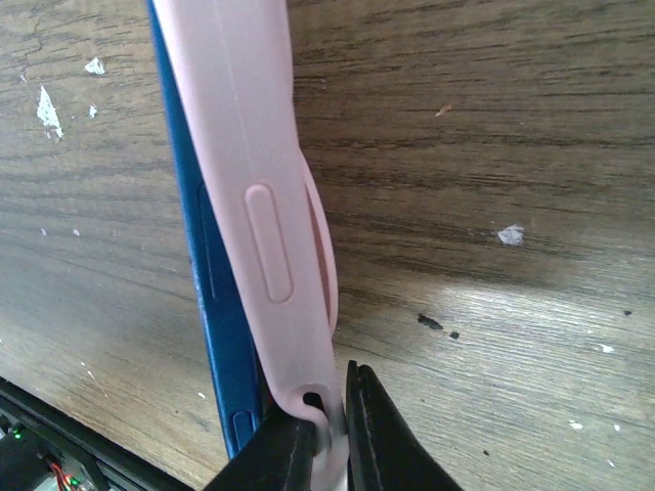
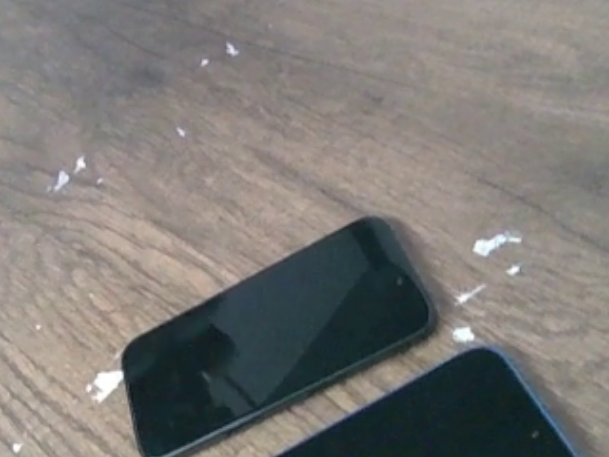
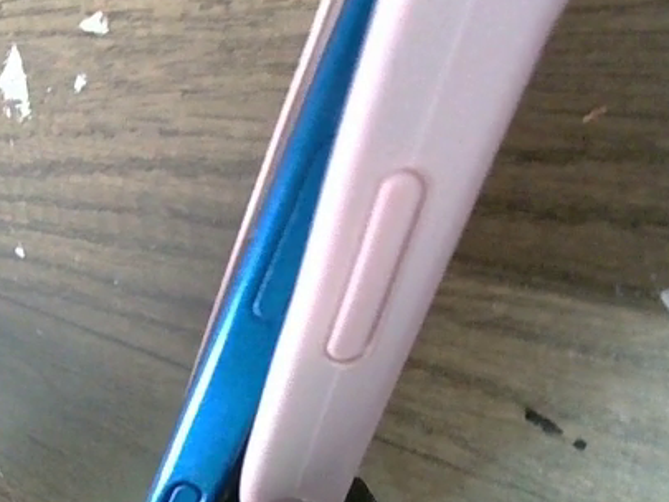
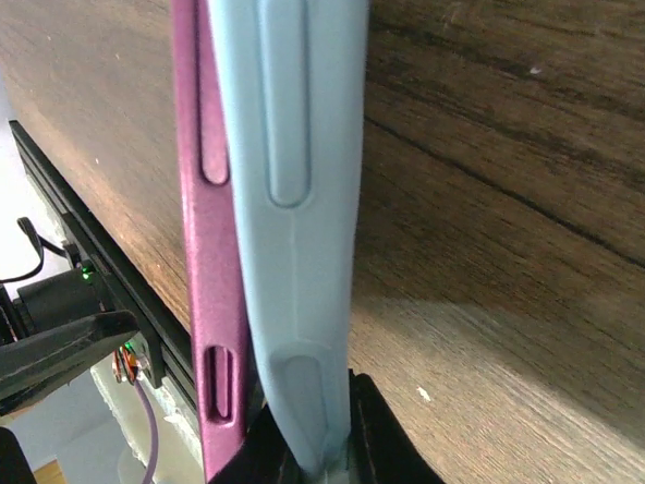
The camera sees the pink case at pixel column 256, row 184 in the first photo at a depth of 5 cm.
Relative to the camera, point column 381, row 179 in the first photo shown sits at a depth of 10 cm.
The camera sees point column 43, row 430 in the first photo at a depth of 39 cm.
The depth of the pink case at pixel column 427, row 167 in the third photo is 6 cm.
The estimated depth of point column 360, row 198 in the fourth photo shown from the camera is 11 cm.
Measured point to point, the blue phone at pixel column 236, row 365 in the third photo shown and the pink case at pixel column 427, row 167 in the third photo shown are 3 cm apart.
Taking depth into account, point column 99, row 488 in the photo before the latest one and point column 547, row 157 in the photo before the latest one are 20 cm apart.
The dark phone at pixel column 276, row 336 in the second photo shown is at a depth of 34 cm.
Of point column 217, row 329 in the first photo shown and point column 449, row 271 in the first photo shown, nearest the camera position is point column 217, row 329 in the first photo shown.
